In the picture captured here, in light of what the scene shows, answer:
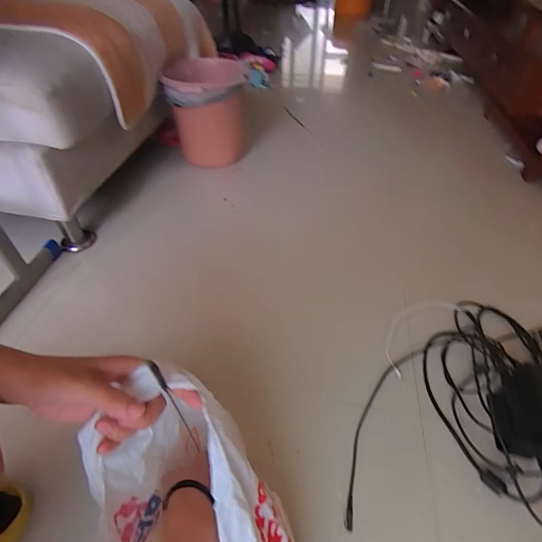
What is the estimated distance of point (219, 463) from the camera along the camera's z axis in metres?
0.331

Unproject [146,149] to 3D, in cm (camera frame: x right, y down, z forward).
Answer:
(-46.3, -45.2, 133.0)

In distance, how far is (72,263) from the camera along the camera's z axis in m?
0.986

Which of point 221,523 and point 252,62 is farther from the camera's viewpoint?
point 252,62

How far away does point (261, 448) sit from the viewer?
0.607 m

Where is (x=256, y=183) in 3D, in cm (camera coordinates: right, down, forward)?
(-5.4, -31.7, 130.0)

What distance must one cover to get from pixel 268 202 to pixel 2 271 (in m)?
0.780

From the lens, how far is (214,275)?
1178 millimetres

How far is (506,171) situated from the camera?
1.385 metres

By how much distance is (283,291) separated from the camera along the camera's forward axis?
121.0 cm

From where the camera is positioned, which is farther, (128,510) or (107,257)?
(107,257)

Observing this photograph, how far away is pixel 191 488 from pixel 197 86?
3.613ft

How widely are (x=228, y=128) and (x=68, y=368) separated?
1.062 m

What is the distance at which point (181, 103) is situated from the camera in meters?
1.157

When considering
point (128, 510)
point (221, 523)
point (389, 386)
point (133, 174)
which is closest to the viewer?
point (221, 523)

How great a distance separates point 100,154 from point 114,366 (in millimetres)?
820

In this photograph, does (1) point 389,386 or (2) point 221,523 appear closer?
(2) point 221,523

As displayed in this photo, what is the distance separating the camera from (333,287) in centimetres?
124.8

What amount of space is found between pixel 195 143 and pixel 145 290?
1.808 feet

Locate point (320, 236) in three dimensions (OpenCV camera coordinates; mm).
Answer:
(173, -121, 1254)

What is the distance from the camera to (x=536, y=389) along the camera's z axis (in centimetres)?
56.8

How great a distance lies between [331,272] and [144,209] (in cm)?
67.1

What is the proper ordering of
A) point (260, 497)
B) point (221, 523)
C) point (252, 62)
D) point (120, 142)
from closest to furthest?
1. point (221, 523)
2. point (260, 497)
3. point (120, 142)
4. point (252, 62)
